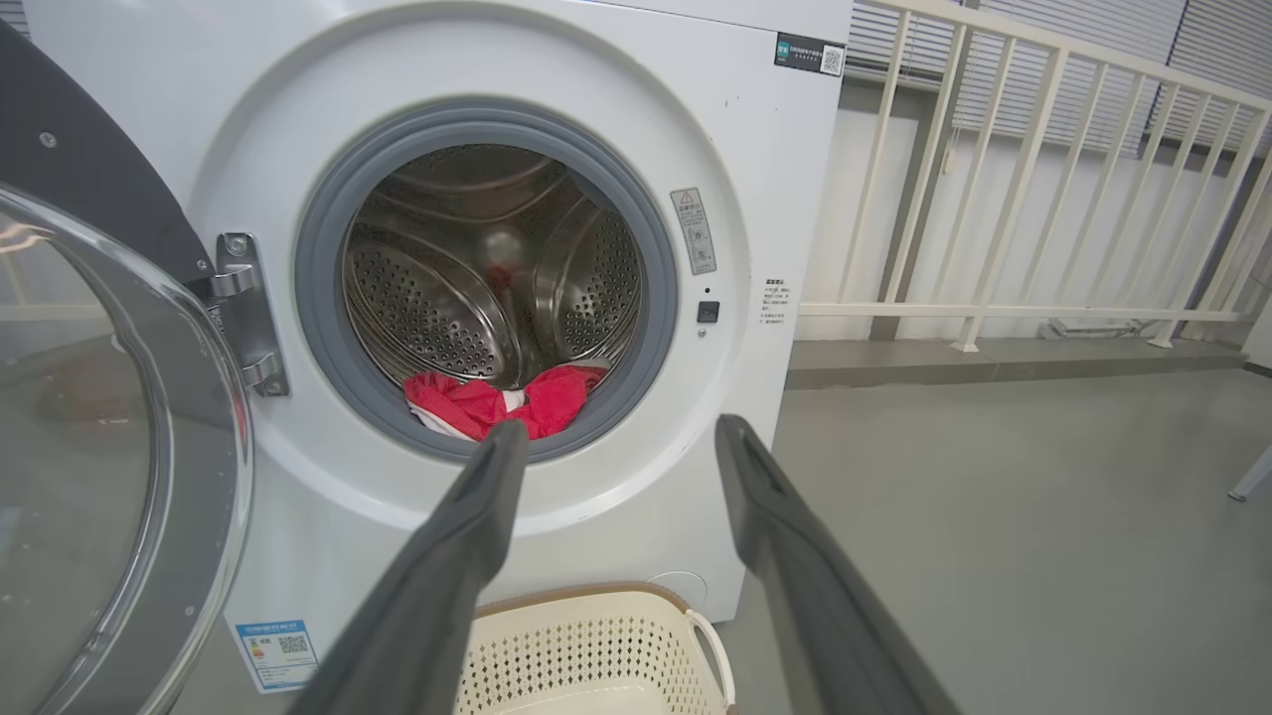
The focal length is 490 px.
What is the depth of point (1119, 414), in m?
1.457
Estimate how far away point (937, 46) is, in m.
1.348
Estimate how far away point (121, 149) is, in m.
0.259
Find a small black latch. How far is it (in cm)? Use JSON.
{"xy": [709, 306], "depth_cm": 48.3}
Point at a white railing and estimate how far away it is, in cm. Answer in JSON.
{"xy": [1101, 284], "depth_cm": 178.8}
